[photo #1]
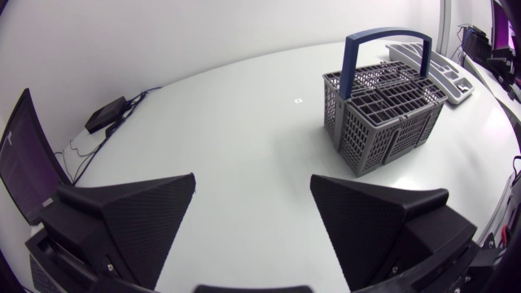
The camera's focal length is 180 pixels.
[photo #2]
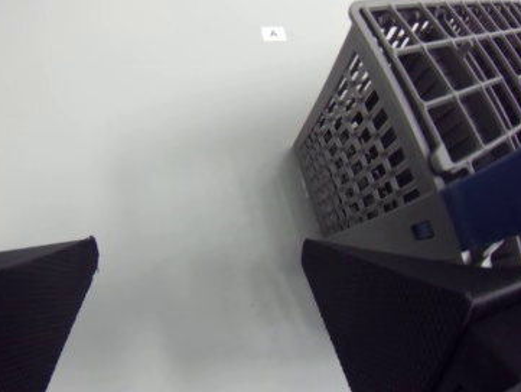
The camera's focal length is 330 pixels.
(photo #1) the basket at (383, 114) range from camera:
7.9 inches
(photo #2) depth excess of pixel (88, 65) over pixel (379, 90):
3.9 inches
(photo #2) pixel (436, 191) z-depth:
3.4 inches
